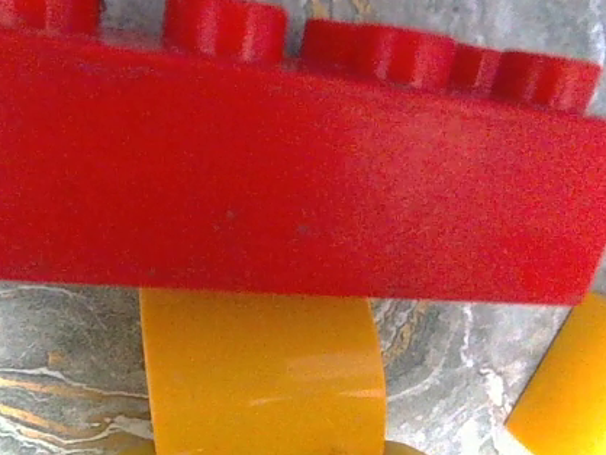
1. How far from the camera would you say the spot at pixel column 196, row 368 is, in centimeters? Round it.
7 centimeters
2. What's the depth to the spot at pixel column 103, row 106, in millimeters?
41 millimeters
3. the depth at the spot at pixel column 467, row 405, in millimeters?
108 millimeters
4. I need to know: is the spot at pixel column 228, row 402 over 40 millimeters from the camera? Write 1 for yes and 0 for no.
1
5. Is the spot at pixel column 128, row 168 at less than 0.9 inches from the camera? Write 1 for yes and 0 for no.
0
